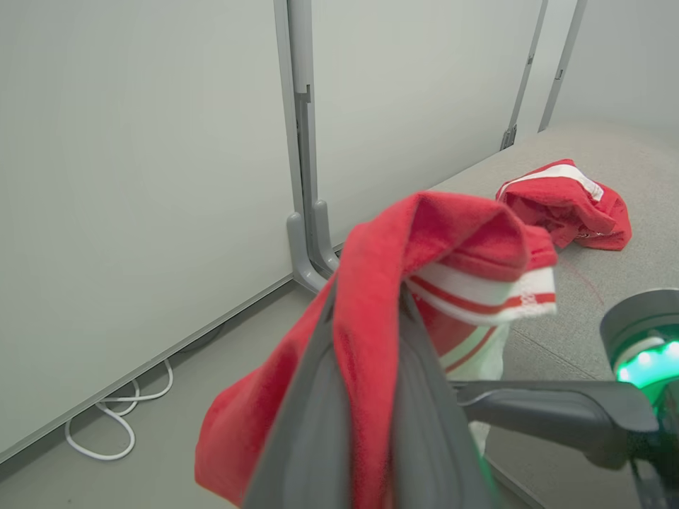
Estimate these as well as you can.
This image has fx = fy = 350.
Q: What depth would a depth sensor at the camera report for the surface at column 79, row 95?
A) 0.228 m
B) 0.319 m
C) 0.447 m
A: C
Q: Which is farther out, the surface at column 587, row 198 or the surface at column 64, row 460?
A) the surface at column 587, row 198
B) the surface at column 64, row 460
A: B
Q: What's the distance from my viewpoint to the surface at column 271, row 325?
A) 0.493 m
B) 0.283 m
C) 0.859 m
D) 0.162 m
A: C
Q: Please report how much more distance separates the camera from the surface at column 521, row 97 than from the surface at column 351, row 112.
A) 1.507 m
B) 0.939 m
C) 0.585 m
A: C
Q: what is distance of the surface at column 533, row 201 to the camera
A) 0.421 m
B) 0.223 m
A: A
